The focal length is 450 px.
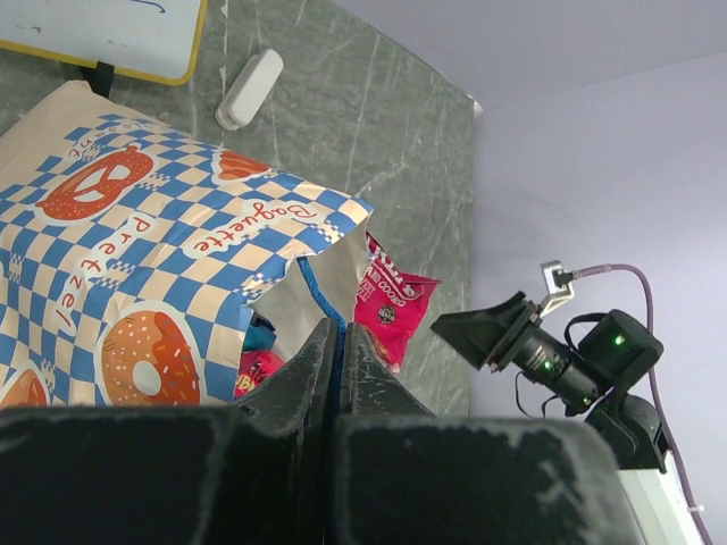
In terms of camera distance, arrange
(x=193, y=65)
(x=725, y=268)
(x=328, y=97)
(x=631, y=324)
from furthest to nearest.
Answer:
(x=725, y=268)
(x=328, y=97)
(x=631, y=324)
(x=193, y=65)

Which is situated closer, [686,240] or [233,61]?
[233,61]

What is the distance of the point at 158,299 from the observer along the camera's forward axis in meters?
0.17

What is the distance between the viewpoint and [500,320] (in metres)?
0.53

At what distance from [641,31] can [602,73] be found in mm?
127

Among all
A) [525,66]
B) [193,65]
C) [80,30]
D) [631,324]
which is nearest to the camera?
[80,30]

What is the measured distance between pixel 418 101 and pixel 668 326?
1.920 ft

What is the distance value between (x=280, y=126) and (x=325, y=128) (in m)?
0.08

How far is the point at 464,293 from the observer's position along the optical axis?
927 mm

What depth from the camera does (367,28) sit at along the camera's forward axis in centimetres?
69.2

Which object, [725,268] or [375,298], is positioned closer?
[375,298]

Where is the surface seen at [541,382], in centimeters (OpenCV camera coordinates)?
(21.9, 13.0, 54.1)

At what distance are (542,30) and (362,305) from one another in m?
0.52

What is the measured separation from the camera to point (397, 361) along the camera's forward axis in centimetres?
68.5

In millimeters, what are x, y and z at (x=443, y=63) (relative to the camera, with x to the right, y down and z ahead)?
(149, -391, 813)

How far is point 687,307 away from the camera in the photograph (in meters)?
0.74

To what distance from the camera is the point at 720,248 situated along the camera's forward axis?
710 millimetres

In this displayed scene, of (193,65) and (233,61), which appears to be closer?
(193,65)

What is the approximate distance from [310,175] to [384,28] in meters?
0.31

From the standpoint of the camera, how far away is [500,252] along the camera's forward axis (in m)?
0.96

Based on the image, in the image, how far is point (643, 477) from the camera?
1.585ft

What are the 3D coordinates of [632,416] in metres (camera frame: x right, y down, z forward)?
(0.300, 0.157, 0.490)

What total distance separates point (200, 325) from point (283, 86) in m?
0.48
